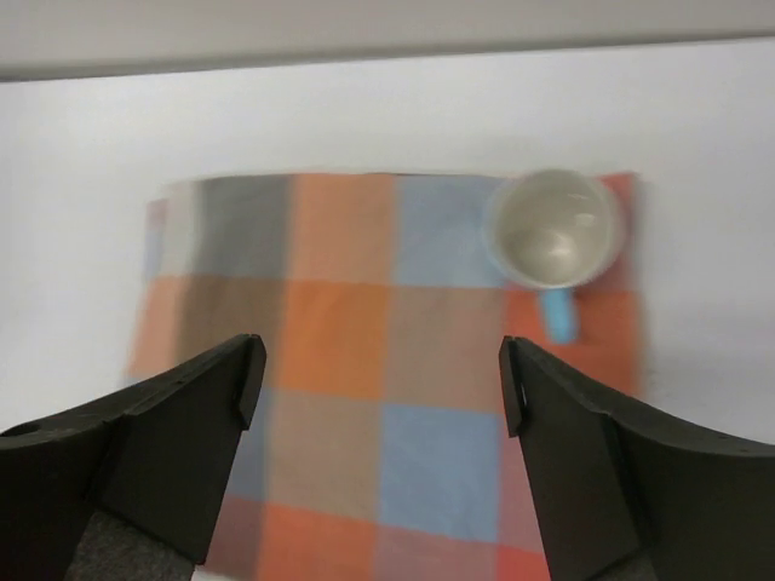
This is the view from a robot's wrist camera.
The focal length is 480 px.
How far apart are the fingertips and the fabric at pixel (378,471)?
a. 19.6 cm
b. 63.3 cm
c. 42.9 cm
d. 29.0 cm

d.

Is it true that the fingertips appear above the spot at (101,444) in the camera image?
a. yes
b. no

a.

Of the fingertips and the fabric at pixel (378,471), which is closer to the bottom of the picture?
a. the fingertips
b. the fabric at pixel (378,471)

b.

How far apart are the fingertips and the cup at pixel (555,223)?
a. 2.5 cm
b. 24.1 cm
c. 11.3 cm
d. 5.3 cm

b.

